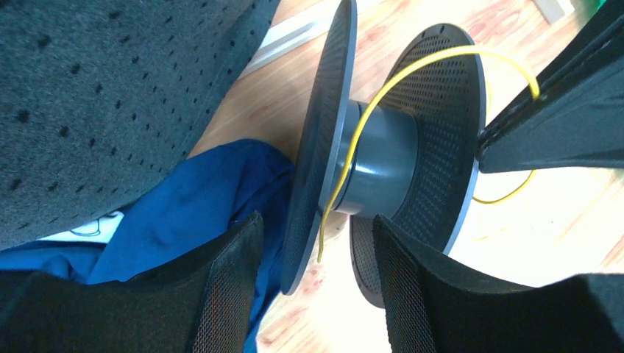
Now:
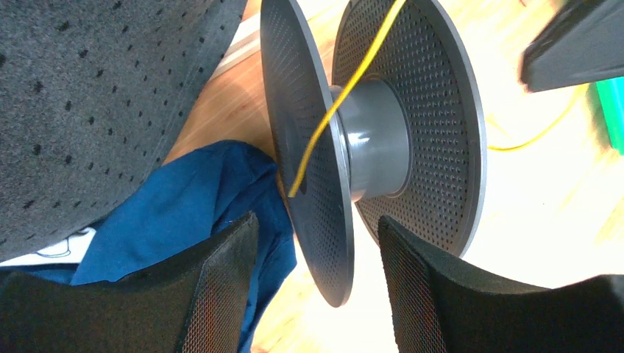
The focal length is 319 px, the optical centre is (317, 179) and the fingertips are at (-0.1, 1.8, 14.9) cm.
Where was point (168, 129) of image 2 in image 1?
[195, 125]
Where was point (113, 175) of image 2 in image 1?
[146, 166]
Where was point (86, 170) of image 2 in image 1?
[126, 160]
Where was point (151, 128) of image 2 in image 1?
[181, 124]
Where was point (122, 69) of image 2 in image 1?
[163, 71]
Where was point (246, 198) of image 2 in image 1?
[263, 195]
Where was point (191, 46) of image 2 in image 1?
[222, 49]
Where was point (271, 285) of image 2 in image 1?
[278, 280]
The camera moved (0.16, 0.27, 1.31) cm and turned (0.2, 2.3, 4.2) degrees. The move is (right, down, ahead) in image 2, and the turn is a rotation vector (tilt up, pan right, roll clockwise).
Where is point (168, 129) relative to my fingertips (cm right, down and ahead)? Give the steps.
Match in image 1: (195, 125)
Lens distortion: small
Corrected for the turn = (195, 125) rotated by (-0.2, -2.3, -4.2) degrees = (176, 135)
Disparity in x = 176 - 168 = 8 px, too small to triangulate
Estimated depth ~ 24.6 cm
Right of the camera = (x - centre x) * depth / focal length = (168 - 317) * 24.6 / 319 = -11.5 cm
Down from the camera = (y - centre y) * depth / focal length = (129 - 179) * 24.6 / 319 = -3.9 cm
Offset = (right, down, depth) - fingertips = (-11.5, -3.9, 24.6) - (-0.1, 1.8, 14.9) = (-11.4, -5.7, 9.7) cm
Between the fingers? no
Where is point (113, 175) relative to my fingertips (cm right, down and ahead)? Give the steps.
Match in image 1: (146, 166)
Lens distortion: small
Corrected for the turn = (146, 166) rotated by (-0.2, -2.3, -4.2) degrees = (129, 180)
Disparity in x = 129 - 113 = 16 px
Pixels from centre = 129 - 317 = -188 px
Depth = (focal length * move right - pixels from centre * move ahead) / disparity = (319 * 0.16 - (-188) * 1.31) / 16 = (51.04 - (-246.28)) / 16 = 297.32 / 16 = 18.6 cm
Right of the camera ~ -12.1 cm
Down from the camera ~ -0.3 cm
Offset = (right, down, depth) - fingertips = (-12.1, -0.3, 18.6) - (-0.1, 1.8, 14.9) = (-12.0, -2.1, 3.7) cm
Between the fingers? no
